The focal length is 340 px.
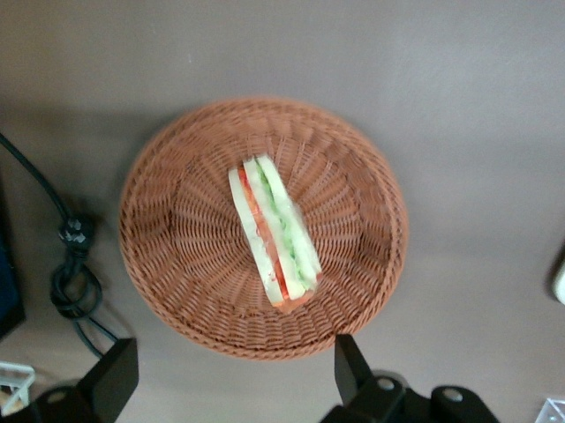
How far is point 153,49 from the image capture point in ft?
1.10

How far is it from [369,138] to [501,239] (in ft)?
0.66

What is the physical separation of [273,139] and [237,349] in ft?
0.79

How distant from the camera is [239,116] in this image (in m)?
0.31

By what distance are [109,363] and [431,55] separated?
1.186 ft

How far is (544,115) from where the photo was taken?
349mm

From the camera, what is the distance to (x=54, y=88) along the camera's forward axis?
0.35 metres

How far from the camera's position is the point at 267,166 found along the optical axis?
1.136 ft

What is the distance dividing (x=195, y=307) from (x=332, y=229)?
0.18 metres

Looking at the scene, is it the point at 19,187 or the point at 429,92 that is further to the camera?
the point at 19,187

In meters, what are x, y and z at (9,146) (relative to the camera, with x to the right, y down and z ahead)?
(-0.300, -0.075, 0.371)

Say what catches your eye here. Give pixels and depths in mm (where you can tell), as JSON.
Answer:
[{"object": "sandwich", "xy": [272, 230], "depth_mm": 305}, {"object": "black cable", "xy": [73, 264]}]

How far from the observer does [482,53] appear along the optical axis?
1.085 feet

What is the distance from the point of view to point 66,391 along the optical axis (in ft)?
0.35

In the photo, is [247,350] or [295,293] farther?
[247,350]

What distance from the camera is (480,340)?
448mm

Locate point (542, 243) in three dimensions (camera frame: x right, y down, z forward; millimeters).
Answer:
(302, 33, 399)

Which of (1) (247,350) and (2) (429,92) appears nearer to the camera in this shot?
(2) (429,92)
